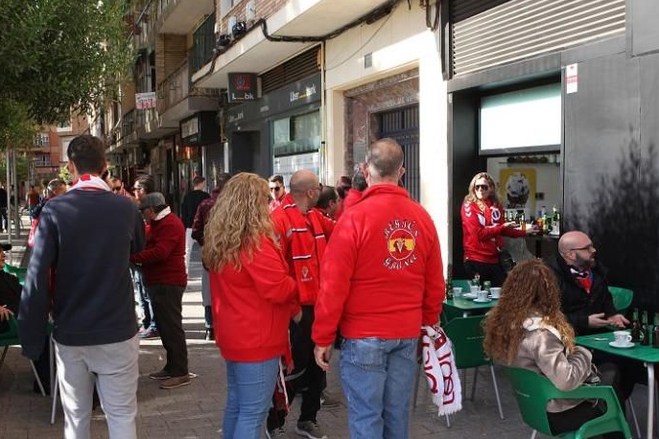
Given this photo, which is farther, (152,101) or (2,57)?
(152,101)

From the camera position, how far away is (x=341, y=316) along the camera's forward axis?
4.00 m

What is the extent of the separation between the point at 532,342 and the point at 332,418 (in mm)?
2250

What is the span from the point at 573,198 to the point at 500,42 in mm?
2279

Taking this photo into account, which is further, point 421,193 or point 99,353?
point 421,193

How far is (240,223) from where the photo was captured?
13.7ft

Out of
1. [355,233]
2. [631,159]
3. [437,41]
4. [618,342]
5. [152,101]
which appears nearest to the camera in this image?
[355,233]

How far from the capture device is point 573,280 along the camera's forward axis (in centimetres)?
578

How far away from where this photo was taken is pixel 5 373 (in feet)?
25.3

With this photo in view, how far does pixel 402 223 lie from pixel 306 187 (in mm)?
1597

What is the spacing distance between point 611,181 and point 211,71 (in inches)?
480

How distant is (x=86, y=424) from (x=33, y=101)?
4.00 meters

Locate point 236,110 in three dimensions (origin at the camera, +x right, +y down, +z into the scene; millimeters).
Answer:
(-2406, -2807, 21036)

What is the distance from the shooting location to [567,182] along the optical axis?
8.56m

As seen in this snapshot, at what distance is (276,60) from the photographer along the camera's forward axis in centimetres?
1730

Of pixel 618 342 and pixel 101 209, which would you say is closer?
pixel 101 209

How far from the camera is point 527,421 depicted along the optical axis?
4514 millimetres

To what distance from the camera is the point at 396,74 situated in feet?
41.1

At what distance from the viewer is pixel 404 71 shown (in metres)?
12.3

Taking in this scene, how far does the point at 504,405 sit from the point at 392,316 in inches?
113

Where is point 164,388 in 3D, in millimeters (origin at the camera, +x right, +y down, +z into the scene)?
(-1458, 1496, 7079)

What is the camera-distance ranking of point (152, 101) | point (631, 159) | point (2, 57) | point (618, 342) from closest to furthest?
point (618, 342) → point (2, 57) → point (631, 159) → point (152, 101)

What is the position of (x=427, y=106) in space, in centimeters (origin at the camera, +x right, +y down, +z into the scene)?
(136, -157, 1137)
